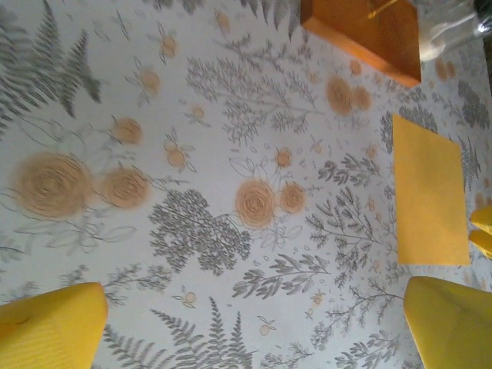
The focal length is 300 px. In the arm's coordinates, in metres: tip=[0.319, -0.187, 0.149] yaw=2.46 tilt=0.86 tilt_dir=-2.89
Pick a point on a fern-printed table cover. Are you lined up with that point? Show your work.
Fern-printed table cover: pixel (197, 150)
Spot straight below the gripper: (143, 270)
Error right in the picture ≈ 0.036 m
Error up in the picture ≈ 0.089 m
Picture right, in the arm's axes = (cos(yaw), sin(yaw)) = (cos(2.46), sin(2.46)) = (-0.777, 0.630)
Picture up, in the arm's axes = (-sin(yaw), cos(yaw)) = (-0.630, -0.777)
Move = error right × picture right + error up × picture up = 0.036 × (-0.777, 0.630) + 0.089 × (-0.630, -0.777) = (-0.084, -0.046) m
New position = tip + move = (0.319, -0.187) + (-0.084, -0.046) = (0.235, -0.233) m
Distance to move = √((-0.084)² + (-0.046)²) = 0.096 m
Lined up (within 0.02 m)? 0.096 ≥ 0.02, so no
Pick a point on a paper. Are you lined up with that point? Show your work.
Paper: pixel (431, 211)
Spot straight below the gripper: (143, 270)
Error right in the picture ≈ 0.390 m
Error up in the picture ≈ 0.059 m
Picture right, in the arm's axes = (cos(yaw), sin(yaw)) = (cos(2.46), sin(2.46)) = (-0.777, 0.630)
Picture up, in the arm's axes = (-sin(yaw), cos(yaw)) = (-0.630, -0.777)
Move = error right × picture right + error up × picture up = 0.390 × (-0.777, 0.630) + 0.059 × (-0.630, -0.777) = (-0.340, 0.200) m
New position = tip + move = (0.319, -0.187) + (-0.340, 0.200) = (-0.021, 0.013) m
Distance to move = √((-0.340)² + 0.200²) = 0.394 m
Lined up (within 0.02 m)? 0.394 ≥ 0.02, so no
